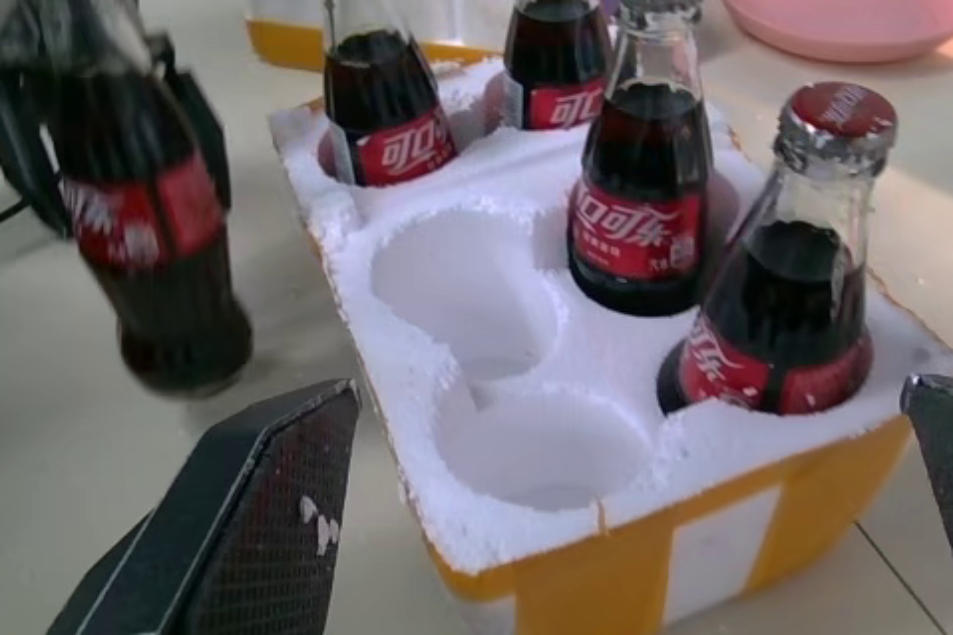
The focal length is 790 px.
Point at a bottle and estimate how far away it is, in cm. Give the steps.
Position in the image: (778, 339)
Edges: (748, 406), (890, 104)
Apparent size = sqrt((890 - 748)**2 + (406 - 104)**2) = 334 px
Physical size ~ 9.3 cm
Distance = focal length * physical size / apparent size = 790 * 9.3 / 334 = 22.0 cm
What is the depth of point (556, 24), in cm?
33.1
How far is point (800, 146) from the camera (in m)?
0.196
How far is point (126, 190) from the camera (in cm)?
27.8
